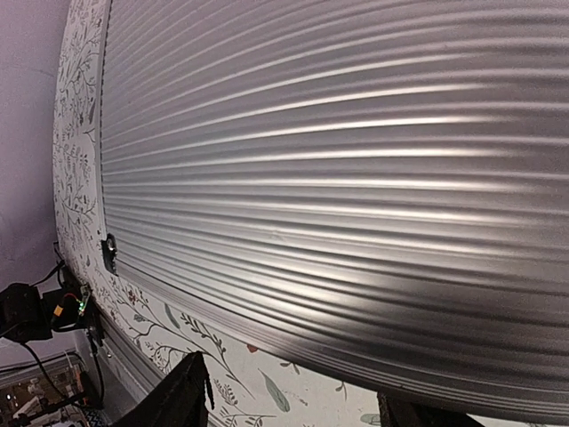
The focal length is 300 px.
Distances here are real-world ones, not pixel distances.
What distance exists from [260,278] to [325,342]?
0.020 meters

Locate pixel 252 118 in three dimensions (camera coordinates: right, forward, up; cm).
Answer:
(-0.7, 6.0, 1.9)

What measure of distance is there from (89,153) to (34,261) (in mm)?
422

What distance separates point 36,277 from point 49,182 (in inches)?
8.60

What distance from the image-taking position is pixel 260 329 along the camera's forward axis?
69 millimetres

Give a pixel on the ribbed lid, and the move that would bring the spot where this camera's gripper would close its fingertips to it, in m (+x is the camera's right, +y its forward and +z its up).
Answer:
(338,160), offset (0.008, -0.042, 0.061)

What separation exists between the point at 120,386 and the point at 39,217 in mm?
399

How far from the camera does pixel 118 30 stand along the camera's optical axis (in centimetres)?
10.0

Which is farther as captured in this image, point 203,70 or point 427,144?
point 203,70

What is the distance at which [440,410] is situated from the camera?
0.172 ft

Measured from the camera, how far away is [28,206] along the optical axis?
0.478 metres

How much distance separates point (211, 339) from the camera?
7.49 inches

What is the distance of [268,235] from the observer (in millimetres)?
63

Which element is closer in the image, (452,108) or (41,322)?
(452,108)

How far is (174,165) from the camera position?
81 millimetres

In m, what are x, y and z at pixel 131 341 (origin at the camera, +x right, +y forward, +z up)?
(-0.178, 0.295, -0.148)

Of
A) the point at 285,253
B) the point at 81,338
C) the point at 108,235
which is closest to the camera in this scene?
the point at 285,253

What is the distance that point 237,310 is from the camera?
0.239 feet
